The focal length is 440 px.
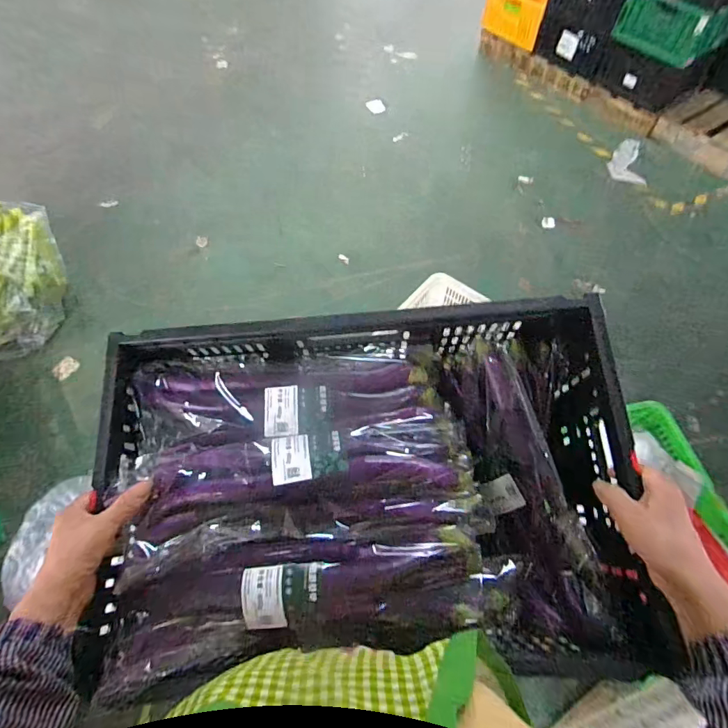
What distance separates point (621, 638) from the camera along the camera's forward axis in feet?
1.562

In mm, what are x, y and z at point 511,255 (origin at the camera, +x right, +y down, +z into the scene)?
(761, -556, 2286)

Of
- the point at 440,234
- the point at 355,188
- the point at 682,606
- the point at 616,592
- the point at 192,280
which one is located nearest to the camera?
the point at 682,606

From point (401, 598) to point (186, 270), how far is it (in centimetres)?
196.5

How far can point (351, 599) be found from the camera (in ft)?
1.426

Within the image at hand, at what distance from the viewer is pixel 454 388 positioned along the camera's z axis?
63.1 cm

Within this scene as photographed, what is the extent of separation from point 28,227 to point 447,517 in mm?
2016

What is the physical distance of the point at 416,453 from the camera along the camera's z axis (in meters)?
0.509

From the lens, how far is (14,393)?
5.438ft

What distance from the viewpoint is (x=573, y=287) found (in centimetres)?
218.2

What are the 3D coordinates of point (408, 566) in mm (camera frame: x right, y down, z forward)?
(44, 202, 442)

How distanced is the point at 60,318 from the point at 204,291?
586mm

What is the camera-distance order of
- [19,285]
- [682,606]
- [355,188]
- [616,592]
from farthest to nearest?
[355,188] > [19,285] > [616,592] > [682,606]

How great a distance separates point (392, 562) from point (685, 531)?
26.7cm

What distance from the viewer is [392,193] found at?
8.444 feet

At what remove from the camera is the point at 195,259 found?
2.115 metres

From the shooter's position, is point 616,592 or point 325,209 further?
point 325,209

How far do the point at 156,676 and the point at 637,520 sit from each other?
48.4 cm

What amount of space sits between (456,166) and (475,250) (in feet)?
2.291

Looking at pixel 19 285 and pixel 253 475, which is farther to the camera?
pixel 19 285

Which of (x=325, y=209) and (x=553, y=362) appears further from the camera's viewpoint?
(x=325, y=209)

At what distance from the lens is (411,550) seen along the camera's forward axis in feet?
1.464

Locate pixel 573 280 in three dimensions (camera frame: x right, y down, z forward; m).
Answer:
(1.042, -0.413, 2.206)
